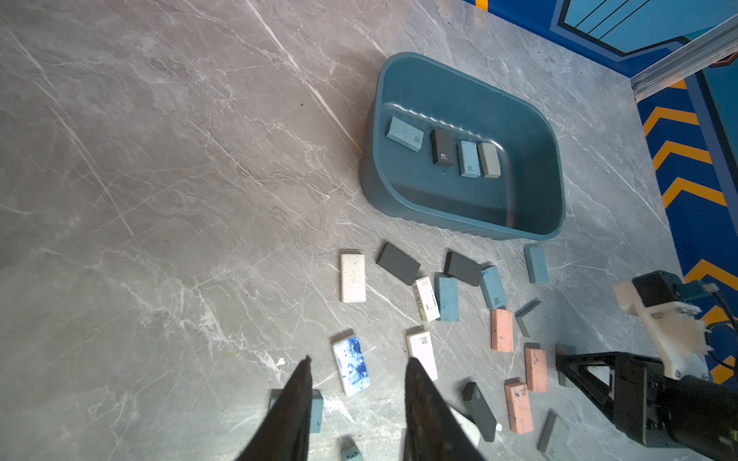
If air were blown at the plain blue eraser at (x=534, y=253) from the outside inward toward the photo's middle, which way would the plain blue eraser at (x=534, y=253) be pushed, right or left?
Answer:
Left.
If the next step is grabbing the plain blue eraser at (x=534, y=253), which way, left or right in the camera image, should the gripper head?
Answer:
Right.
